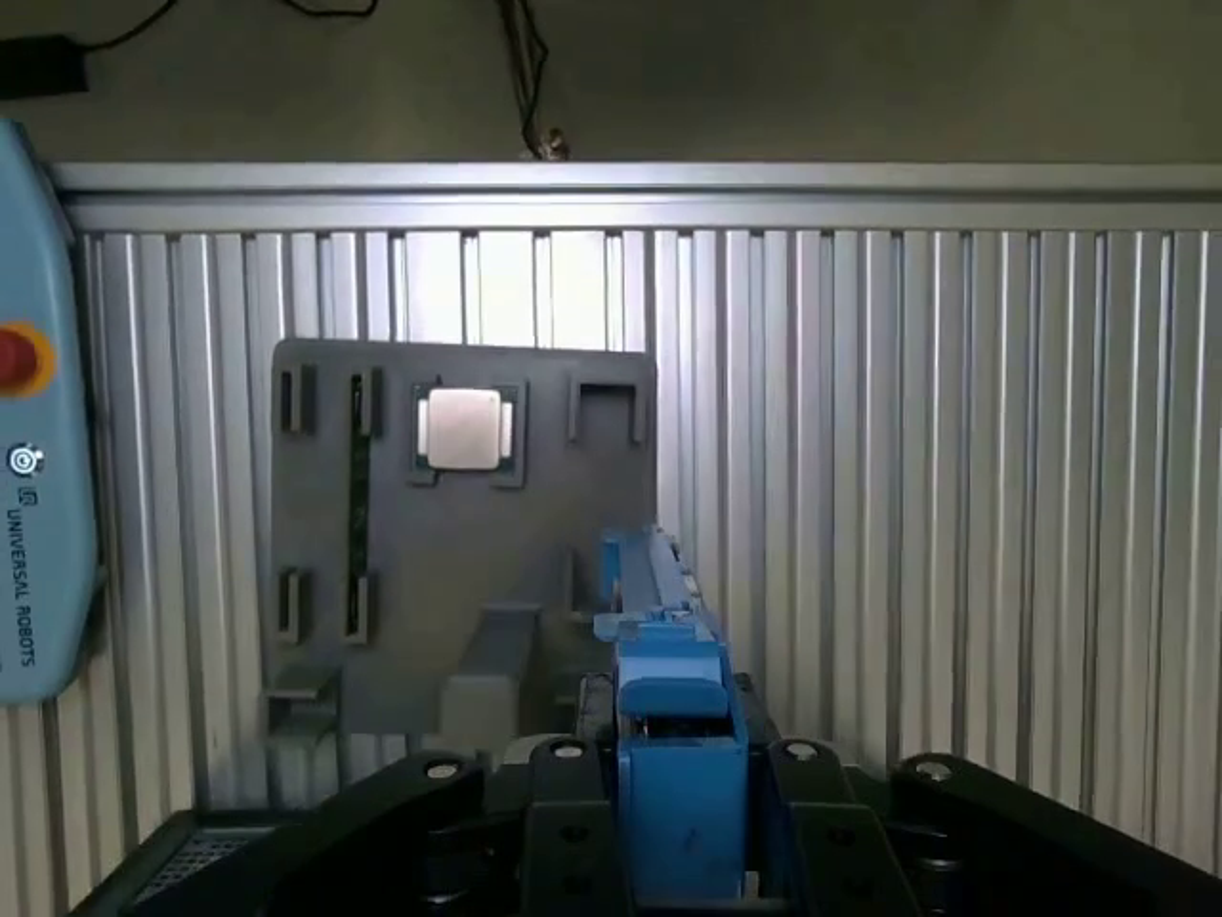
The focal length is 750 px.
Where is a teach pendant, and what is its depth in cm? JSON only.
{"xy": [41, 499], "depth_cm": 36.7}
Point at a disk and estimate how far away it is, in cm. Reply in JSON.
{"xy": [669, 709], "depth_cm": 12.1}
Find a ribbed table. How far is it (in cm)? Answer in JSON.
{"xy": [915, 478], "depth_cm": 42.7}
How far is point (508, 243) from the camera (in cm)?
40.9
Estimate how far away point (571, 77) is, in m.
1.208
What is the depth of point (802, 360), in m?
0.420
